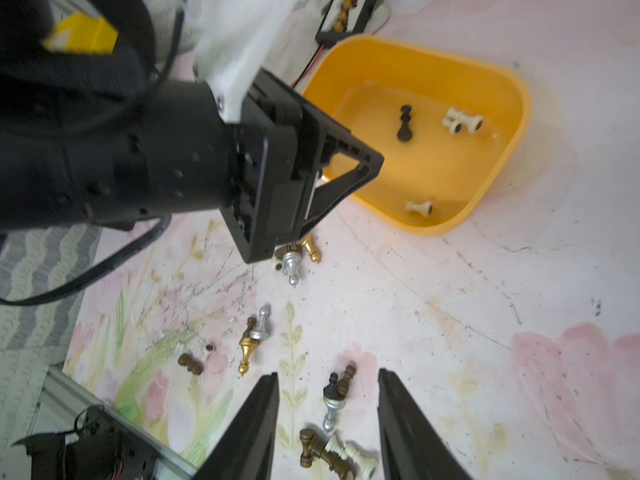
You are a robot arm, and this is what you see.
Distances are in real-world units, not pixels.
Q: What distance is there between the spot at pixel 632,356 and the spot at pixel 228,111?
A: Around 13 in.
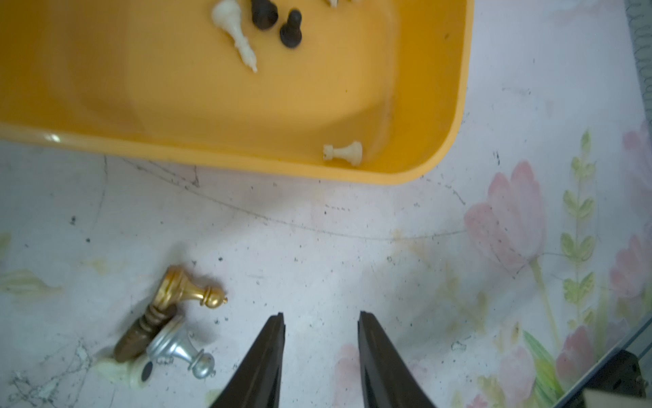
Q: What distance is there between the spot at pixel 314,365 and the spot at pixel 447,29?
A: Around 10 in.
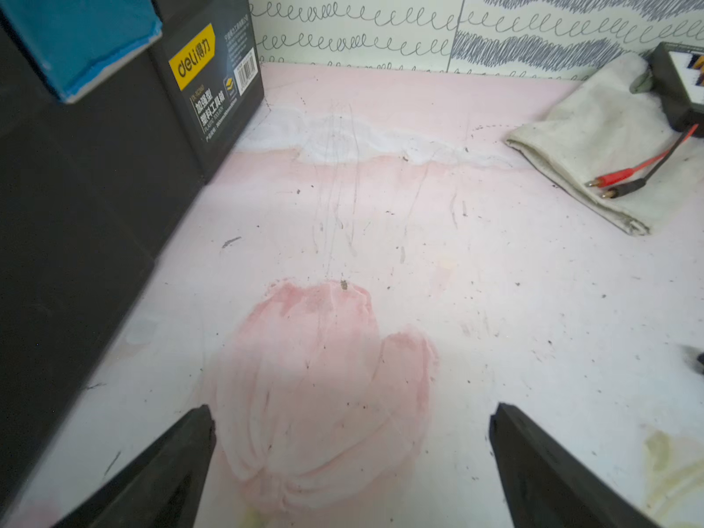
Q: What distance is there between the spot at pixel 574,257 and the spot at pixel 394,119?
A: Around 7 in.
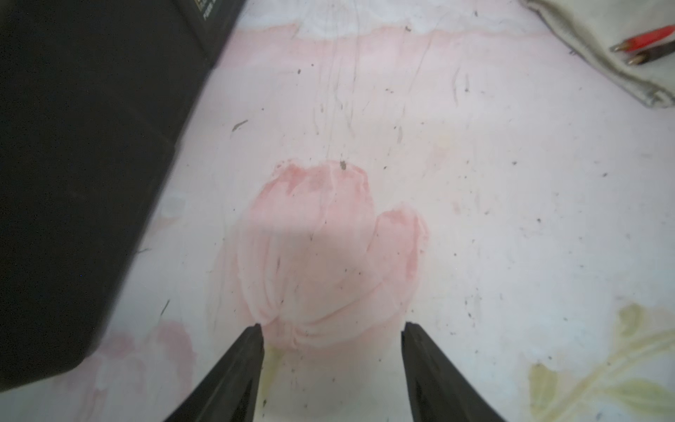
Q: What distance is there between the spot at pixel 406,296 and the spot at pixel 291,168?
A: Around 4 in.
